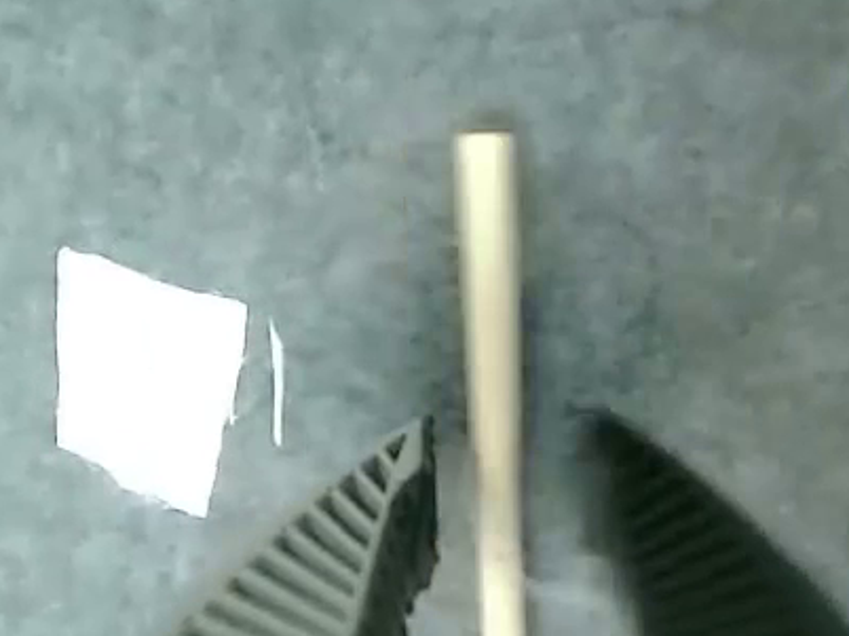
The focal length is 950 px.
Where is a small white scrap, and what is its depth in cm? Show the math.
Position in the image: (151, 349)
Opposite edges: (59, 363), (233, 407)
Size in the image = sqrt((233 - 59)^2 + (407 - 363)^2) = 179 px
Physical size ≈ 2.1 cm
Depth = focal length * physical size / size in the image = 950 * 2.1 / 179 = 11.1 cm
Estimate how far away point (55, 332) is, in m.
0.115
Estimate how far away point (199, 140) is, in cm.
11.0
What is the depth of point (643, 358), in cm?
11.9
